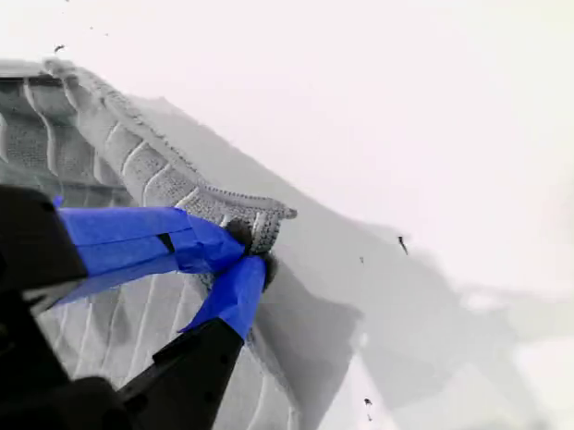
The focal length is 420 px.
(1) Next, the distance between the spot at pixel (494,166) and the spot at pixel (480,113).
Options: 4.5 cm | 2.3 cm
Solution: 2.3 cm
(2) How much farther off is the spot at pixel (245,60) than the spot at pixel (480,113)?
Options: 2.4 cm | 5.0 cm
Solution: 5.0 cm
(3) What's the camera's distance to the spot at pixel (270,141)?
Options: 12.1 cm | 3.7 cm | 6.7 cm | 22.0 cm
Solution: 22.0 cm
(4) For the log: distance between the spot at pixel (245,60) and the spot at pixel (486,148)?
Options: 7.1 cm | 12.9 cm
Solution: 12.9 cm
(5) Distance of the spot at pixel (494,166) from camera < 8 cm?
Options: Yes | No
Solution: No
(6) Give me the range from the camera to the spot at pixel (486,148).
Options: 17.4 cm | 59.8 cm | 32.2 cm | 110.9 cm
Solution: 17.4 cm
(7) Please verify whether the lens is less than 40 cm from the spot at pixel (484,379).
Options: No | Yes
Solution: Yes
